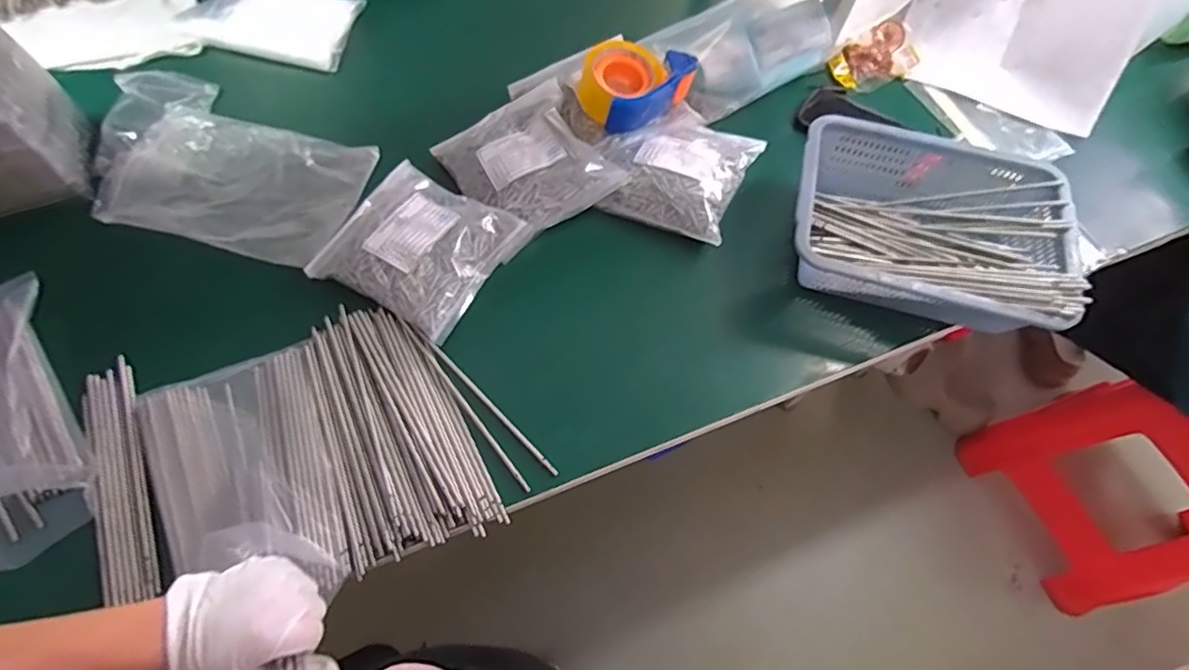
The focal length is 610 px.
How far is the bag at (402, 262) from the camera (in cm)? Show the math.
Opposite edges: (304, 271), (528, 231)
Actual size: about 27.3 cm
Size in the image = sqrt((528 - 304)^2 + (271 - 231)^2) = 228 px
Distance from the camera = focal length * actual size / size in the image = 610 * 27.3 / 228 = 73.0 cm
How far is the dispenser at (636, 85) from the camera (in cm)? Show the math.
Opposite edges: (576, 81), (693, 80)
Actual size: about 15.6 cm
Size in the image = sqrt((693 - 576)^2 + (81 - 80)^2) = 117 px
Distance from the camera = focal length * actual size / size in the image = 610 * 15.6 / 117 = 81.3 cm
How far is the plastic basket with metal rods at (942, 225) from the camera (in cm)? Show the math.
Opposite edges: (794, 217), (1091, 286)
Actual size: about 37.1 cm
Size in the image = sqrt((1091 - 794)^2 + (286 - 217)^2) = 305 px
Distance from the camera = focal length * actual size / size in the image = 610 * 37.1 / 305 = 74.2 cm
